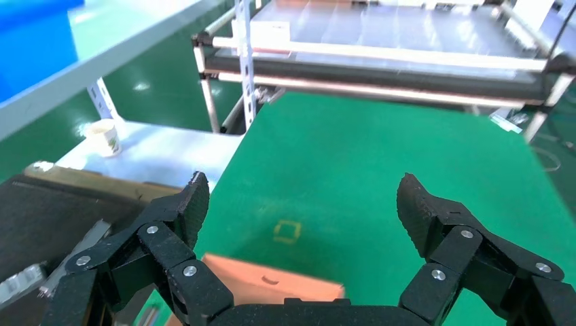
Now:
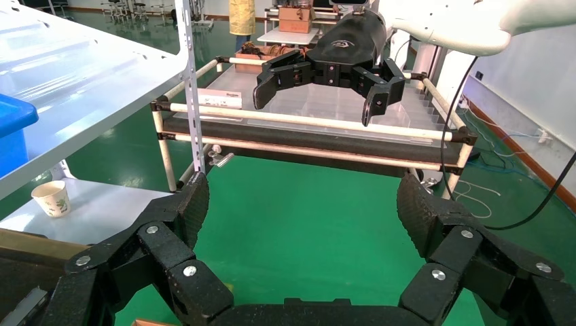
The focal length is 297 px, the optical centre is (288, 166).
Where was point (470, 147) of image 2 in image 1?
[570, 79]
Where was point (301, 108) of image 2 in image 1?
[356, 40]
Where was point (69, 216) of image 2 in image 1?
[121, 157]
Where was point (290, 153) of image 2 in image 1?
[343, 92]
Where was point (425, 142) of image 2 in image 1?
[505, 77]
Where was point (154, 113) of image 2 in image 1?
[196, 50]
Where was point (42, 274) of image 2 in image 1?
[103, 209]
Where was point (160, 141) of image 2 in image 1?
[203, 82]
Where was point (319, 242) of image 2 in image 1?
[392, 182]
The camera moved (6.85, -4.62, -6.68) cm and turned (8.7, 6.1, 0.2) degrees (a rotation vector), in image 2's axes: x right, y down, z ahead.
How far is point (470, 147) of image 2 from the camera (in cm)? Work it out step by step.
In image 1: (570, 79)
Lens distortion: small
Corrected for the turn = (570, 79) rotated by (-8.7, -6.1, -0.2) degrees = (508, 131)
Parallax in x = 508 − 470 = 38 px
Pixels from centre = 508 − 288 = 220 px
Depth = (focal length × move right − pixels from centre × move ahead) / parallax = (297 × 6.85 − 220 × (-6.68)) / 38 = (2034.45 − (-1469.6)) / 38 = 3504.05 / 38 = 92.2 cm
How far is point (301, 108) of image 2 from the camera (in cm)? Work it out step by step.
In image 1: (356, 40)
Lens distortion: small
Corrected for the turn = (356, 40) rotated by (-8.7, -6.1, -0.2) degrees = (320, 92)
Parallax in x = 320 − 301 = 19 px
Pixels from centre = 320 − 288 = 32 px
Depth = (focal length × move right − pixels from centre × move ahead) / parallax = (297 × 6.85 − 32 × (-6.68)) / 19 = (2034.45 − (-213.76)) / 19 = 2248.21 / 19 = 118.3 cm
